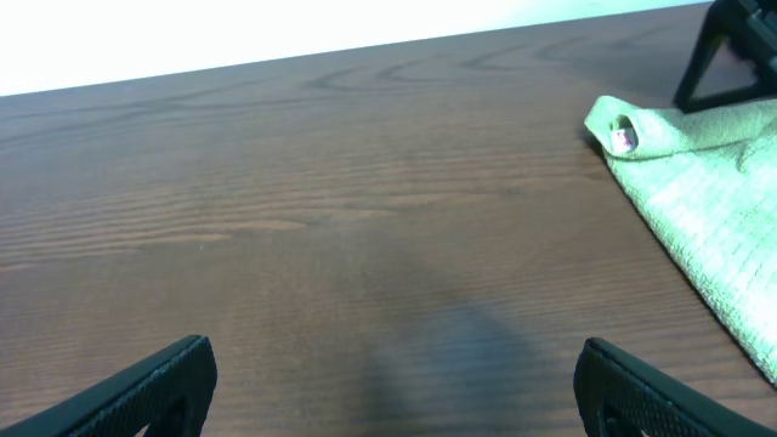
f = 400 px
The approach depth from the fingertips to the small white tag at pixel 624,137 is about 25 cm.
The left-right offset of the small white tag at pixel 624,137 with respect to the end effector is 19 cm right.
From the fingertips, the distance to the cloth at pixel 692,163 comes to 36 cm.
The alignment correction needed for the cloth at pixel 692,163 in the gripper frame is 25 cm right and 3 cm down.
